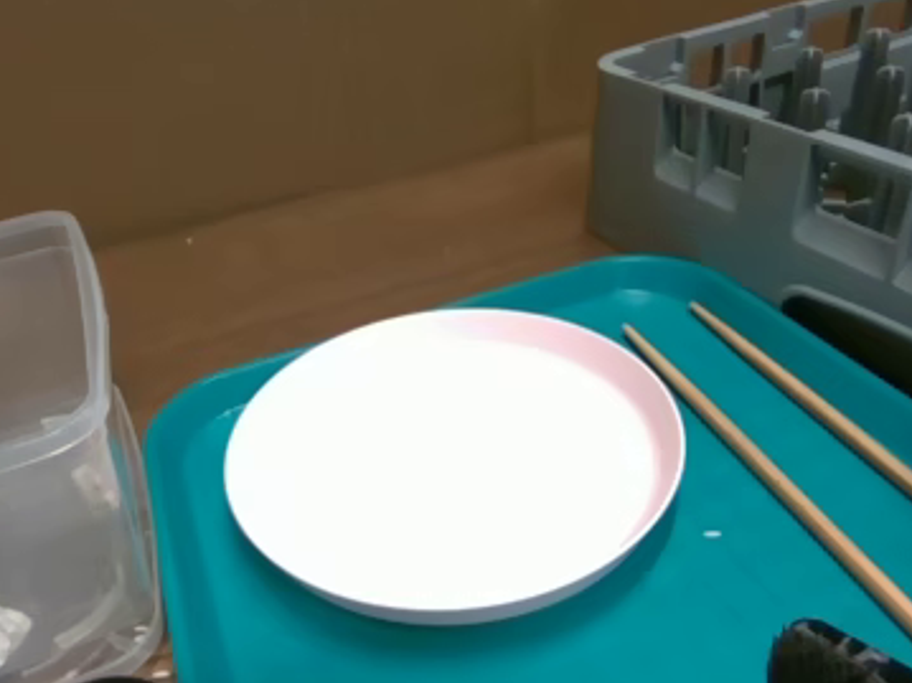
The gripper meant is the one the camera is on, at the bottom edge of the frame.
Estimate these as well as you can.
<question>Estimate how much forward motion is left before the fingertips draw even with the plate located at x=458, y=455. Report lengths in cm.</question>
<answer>22.3 cm</answer>
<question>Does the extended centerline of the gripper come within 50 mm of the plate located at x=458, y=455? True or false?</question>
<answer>false</answer>
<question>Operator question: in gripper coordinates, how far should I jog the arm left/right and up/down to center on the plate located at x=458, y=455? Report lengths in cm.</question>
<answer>right by 3.4 cm, then down by 11.6 cm</answer>
